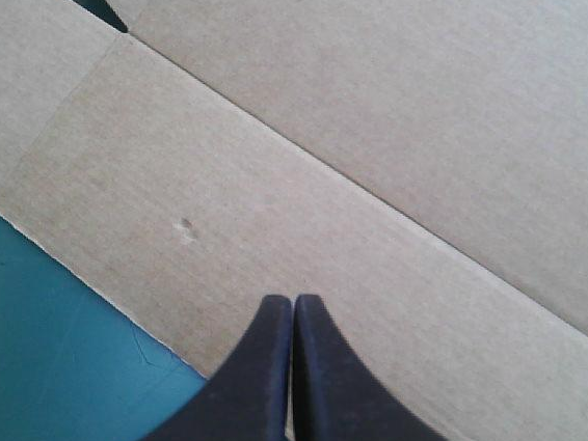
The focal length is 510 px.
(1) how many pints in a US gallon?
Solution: 8 pints
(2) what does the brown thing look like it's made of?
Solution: It looks like cardboard.
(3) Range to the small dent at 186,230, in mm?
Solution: 232 millimetres
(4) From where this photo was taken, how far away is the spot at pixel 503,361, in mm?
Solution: 221 millimetres
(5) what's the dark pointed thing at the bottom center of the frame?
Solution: the gripper's fingers
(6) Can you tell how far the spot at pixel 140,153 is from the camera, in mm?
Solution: 242 millimetres
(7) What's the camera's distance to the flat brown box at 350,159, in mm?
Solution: 237 millimetres
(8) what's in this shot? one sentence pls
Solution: A close-up of plain brown cardboard with seams or folds on a teal-blue surface, with dark gripper fingers at the bottom edge.
